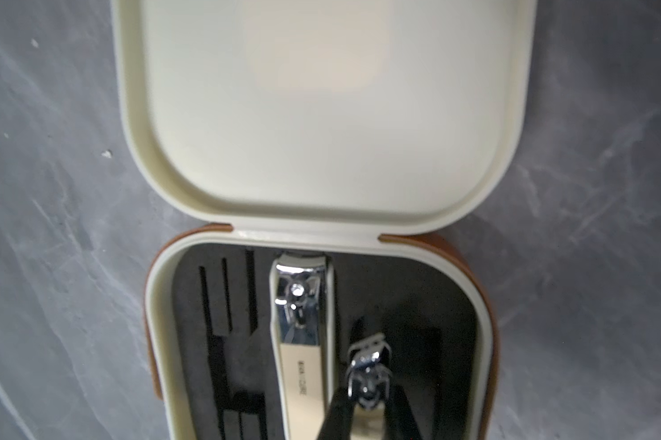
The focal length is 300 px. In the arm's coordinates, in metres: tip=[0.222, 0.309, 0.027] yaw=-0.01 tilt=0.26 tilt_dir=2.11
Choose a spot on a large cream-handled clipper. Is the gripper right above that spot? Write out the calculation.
Large cream-handled clipper: pixel (300, 343)
Spot straight below the gripper: (354, 406)
Offset right in the image ≈ -0.017 m
Offset up in the image ≈ 0.020 m
Image right, in the arm's axes = (cos(yaw), sin(yaw)) = (cos(-0.01), sin(-0.01)) = (1.000, -0.010)
Image up, in the arm's axes = (-sin(yaw), cos(yaw)) = (0.010, 1.000)
Move = offset right × image right + offset up × image up = -0.017 × (1.000, -0.010) + 0.020 × (0.010, 1.000) = (-0.017, 0.020) m
Goal = tip + move = (0.222, 0.309) + (-0.017, 0.020) = (0.205, 0.329) m
Length of the move = √((-0.017)² + 0.020²) = 0.026 m
Lined up (within 0.02 m)? 0.026 ≥ 0.02, so no
